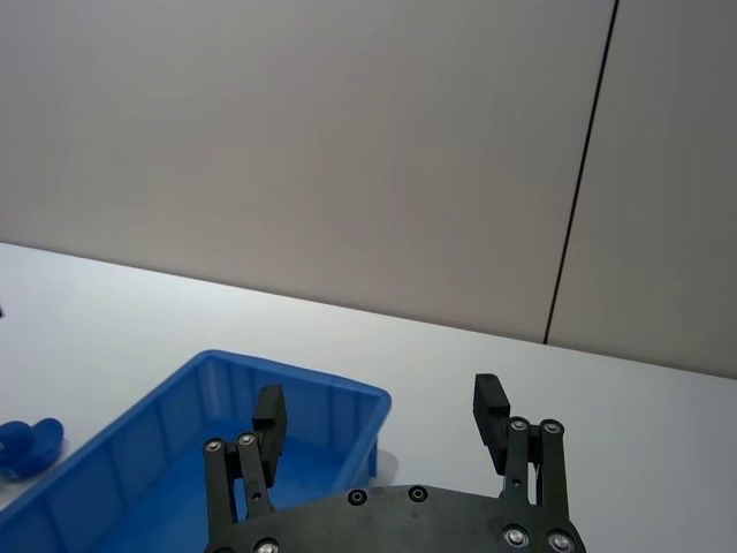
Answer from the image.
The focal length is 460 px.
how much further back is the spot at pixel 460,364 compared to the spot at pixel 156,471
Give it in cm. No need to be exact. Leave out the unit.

17

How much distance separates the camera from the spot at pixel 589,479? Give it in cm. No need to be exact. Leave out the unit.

37

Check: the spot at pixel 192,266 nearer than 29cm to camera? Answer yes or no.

No.

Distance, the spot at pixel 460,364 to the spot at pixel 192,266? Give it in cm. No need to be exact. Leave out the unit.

44

